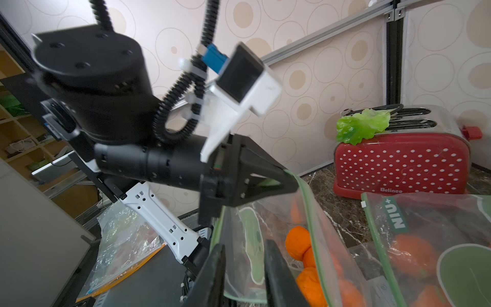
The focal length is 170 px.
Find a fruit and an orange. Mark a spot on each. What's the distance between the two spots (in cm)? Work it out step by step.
Fruit: at (413, 255), depth ~ 30.2 cm
Orange: at (312, 294), depth ~ 13.2 cm
Difference in the image plane ~ 25.3 cm
Depth difference = 30.2 - 13.2 = 17.0 cm
Distance = sqrt(difference in the image plane**2 + depth difference**2) = sqrt(25.3**2 + 17.0**2) = 30.5 cm
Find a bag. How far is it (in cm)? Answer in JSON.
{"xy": [430, 230], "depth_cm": 30.5}
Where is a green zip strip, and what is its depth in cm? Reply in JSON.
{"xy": [381, 251], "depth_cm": 33.0}
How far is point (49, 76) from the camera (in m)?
0.102
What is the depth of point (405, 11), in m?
0.509
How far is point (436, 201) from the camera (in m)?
0.322
